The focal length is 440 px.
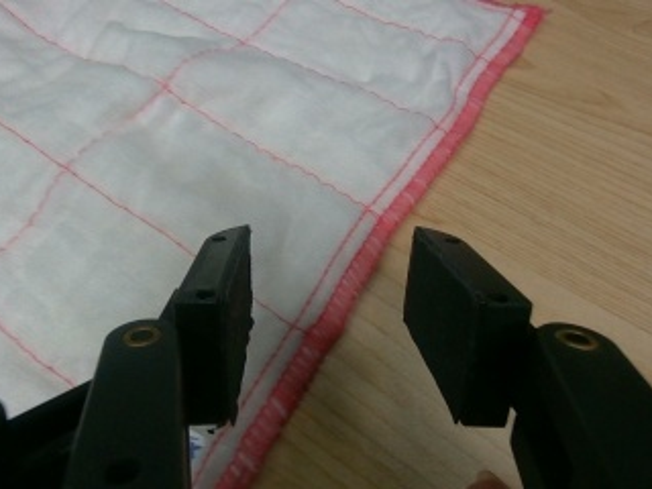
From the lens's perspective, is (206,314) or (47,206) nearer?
(206,314)

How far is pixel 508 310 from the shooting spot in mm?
71

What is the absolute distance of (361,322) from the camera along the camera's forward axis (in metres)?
0.130

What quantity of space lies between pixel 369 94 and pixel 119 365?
143mm

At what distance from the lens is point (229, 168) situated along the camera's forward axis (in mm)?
148

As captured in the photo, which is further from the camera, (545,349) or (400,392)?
(400,392)

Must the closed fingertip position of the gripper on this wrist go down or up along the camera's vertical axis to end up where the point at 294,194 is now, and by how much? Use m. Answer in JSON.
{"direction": "up", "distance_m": 0.025}

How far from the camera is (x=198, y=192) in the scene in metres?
0.142

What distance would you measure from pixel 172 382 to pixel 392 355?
0.263 feet

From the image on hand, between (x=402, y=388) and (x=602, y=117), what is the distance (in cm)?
13.9

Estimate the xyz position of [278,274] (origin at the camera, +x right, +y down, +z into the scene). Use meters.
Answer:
(-0.015, 0.009, 0.133)

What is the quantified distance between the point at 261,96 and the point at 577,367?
5.40 inches

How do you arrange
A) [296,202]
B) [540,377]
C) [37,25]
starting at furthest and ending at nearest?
1. [37,25]
2. [296,202]
3. [540,377]

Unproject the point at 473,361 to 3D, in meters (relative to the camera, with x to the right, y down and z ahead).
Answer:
(0.024, 0.019, 0.074)

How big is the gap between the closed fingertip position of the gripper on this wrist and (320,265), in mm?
24

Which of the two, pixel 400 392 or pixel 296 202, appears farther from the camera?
pixel 296 202

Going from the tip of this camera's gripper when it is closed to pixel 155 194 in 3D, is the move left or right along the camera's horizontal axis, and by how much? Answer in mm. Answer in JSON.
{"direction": "left", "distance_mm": 54}

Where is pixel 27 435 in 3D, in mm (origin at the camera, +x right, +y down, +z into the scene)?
(-42, 27, 57)

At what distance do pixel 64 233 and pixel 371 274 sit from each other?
9.5cm

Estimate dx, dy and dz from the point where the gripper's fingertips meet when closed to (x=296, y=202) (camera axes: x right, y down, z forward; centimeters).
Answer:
(-0.8, -2.2, 3.3)

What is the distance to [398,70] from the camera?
0.594 ft

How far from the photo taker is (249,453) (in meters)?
0.109

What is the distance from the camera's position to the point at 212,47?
0.173m

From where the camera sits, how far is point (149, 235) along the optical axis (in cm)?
13.2

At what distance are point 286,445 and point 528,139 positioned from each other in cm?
13.8

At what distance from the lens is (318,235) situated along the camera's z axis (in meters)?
0.141

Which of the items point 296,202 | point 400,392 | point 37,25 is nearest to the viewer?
point 400,392
